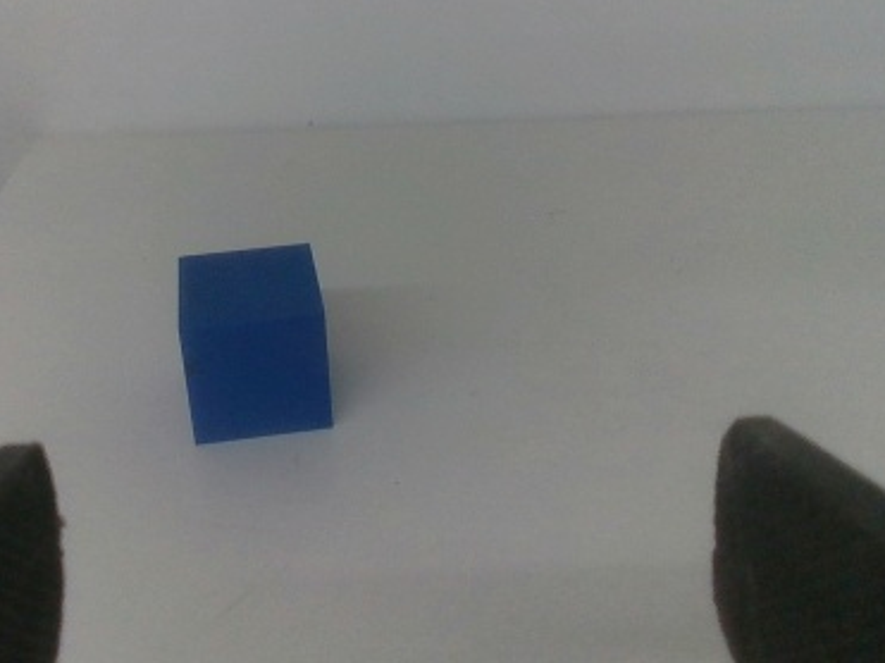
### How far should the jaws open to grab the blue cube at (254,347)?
4.8 cm, roughly.

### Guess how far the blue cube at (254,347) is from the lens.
Its depth is about 36.2 cm.

